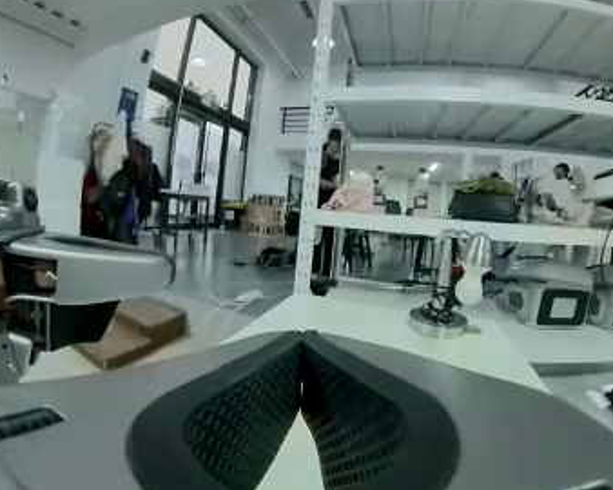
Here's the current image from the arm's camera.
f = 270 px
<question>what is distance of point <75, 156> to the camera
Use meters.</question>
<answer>2.52 m</answer>
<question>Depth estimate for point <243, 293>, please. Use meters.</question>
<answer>2.15 m</answer>
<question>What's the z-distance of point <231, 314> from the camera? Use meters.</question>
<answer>1.78 m</answer>
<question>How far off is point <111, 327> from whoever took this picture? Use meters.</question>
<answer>1.63 m</answer>
